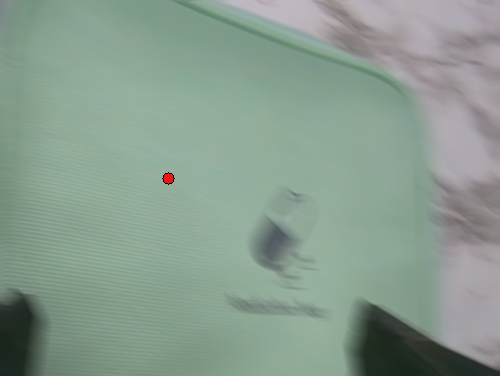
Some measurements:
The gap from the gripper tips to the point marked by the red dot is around 91 mm.
